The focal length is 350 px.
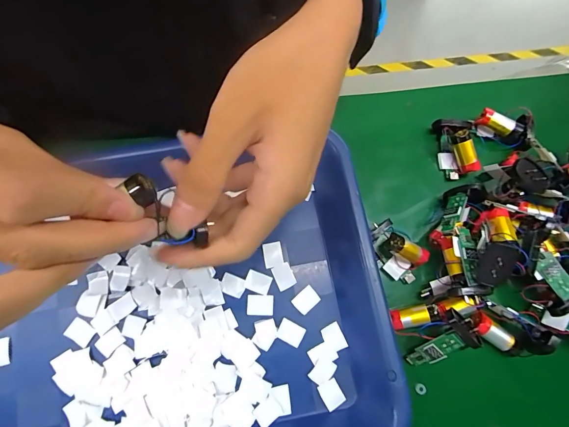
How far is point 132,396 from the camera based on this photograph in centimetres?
25.5

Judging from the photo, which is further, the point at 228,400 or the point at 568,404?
the point at 568,404

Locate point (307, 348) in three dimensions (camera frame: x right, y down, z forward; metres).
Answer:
(0.018, 0.104, 0.270)

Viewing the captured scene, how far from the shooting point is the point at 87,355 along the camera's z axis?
0.263 m

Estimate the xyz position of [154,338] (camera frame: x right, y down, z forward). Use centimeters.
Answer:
(-9.9, 9.5, 26.5)

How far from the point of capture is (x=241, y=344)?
0.266 m

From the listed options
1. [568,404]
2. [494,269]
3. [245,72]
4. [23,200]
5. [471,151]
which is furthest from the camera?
[568,404]

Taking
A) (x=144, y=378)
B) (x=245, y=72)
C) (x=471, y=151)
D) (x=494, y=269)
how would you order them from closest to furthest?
1. (x=245, y=72)
2. (x=494, y=269)
3. (x=144, y=378)
4. (x=471, y=151)

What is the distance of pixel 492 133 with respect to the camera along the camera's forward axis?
1.022 feet

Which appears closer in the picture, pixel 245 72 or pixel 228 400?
pixel 245 72

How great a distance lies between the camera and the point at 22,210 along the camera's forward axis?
0.374 feet

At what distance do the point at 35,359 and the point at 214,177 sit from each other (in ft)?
0.735

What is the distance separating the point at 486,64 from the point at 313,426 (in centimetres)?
135.9

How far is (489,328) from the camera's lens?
10.40 inches

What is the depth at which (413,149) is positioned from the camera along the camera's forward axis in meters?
0.325

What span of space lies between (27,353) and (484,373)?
0.491 m

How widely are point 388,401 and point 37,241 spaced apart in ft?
0.743

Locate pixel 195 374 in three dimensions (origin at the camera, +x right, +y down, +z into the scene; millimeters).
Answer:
(-66, 119, 258)

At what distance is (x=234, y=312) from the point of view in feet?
0.897

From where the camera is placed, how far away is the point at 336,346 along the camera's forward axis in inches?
10.65

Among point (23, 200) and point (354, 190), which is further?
point (354, 190)

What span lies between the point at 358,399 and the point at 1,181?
9.90 inches

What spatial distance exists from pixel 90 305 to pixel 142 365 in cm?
6.2
